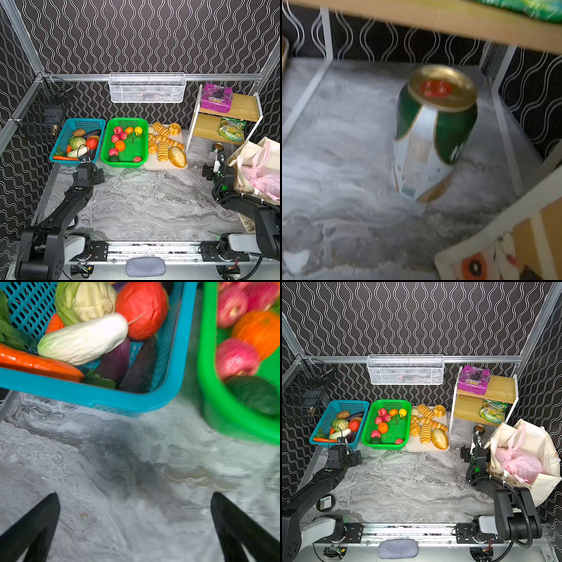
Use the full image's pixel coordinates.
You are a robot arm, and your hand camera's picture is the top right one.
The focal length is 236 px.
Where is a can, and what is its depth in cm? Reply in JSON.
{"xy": [434, 131], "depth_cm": 17.4}
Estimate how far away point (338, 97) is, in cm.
34.1
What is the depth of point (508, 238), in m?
0.146
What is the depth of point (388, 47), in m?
0.442
